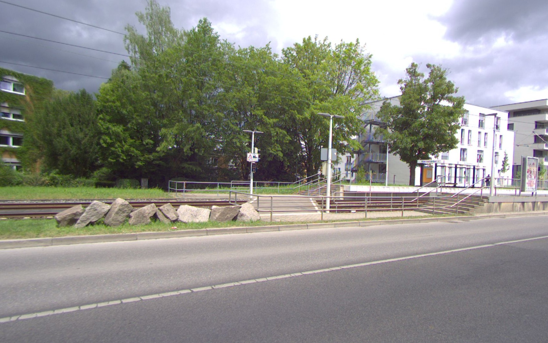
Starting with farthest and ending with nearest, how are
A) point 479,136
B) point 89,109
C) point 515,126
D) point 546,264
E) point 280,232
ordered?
point 515,126 > point 479,136 > point 89,109 > point 280,232 > point 546,264

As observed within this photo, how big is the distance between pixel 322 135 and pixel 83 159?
23.8 metres

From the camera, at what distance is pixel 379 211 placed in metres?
14.4

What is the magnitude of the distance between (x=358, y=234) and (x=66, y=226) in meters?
7.15

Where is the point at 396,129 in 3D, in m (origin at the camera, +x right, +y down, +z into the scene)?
(12.81, -4.17, 34.01)

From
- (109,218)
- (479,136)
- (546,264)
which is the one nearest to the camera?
(546,264)

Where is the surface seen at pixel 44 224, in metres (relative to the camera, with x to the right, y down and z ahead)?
(-5.18, 1.14, 7.05)

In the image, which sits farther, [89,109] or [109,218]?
[89,109]

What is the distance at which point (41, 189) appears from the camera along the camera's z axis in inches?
662

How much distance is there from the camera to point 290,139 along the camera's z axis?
36.0 m

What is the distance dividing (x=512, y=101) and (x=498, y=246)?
269ft

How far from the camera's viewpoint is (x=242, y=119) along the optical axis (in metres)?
33.7

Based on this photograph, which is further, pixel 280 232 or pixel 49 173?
pixel 49 173

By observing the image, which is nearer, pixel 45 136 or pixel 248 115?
pixel 45 136

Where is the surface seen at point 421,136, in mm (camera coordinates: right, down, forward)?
(15695, -3607, 34906)

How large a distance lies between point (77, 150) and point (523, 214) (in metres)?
31.0

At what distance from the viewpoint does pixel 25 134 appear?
32485mm

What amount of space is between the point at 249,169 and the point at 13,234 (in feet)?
101

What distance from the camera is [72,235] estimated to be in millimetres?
6649

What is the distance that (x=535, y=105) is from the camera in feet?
235

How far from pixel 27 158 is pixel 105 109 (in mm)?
11170

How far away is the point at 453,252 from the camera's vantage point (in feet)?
22.7

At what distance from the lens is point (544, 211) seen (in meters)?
17.8
